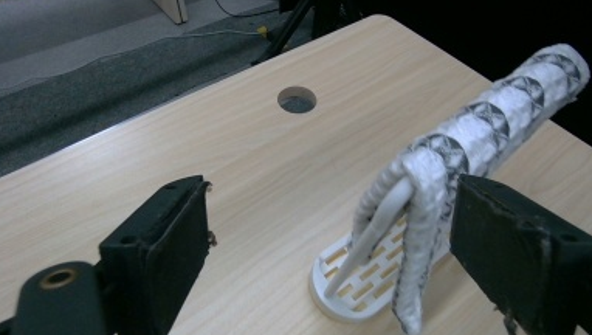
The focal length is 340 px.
Between pixel [202, 318] and the cloth @ [487, 123], the lens is nearest to the cloth @ [487, 123].
A string stretched from the cloth @ [487, 123] to pixel [127, 321] would measure 148 mm.
The camera sees pixel [281, 321] at a depth of 276 mm.
The actual distance between pixel [13, 30] and pixel [172, 30] is close to 658 mm.
Along the camera's viewing axis, pixel [13, 30] is 1466 mm out.
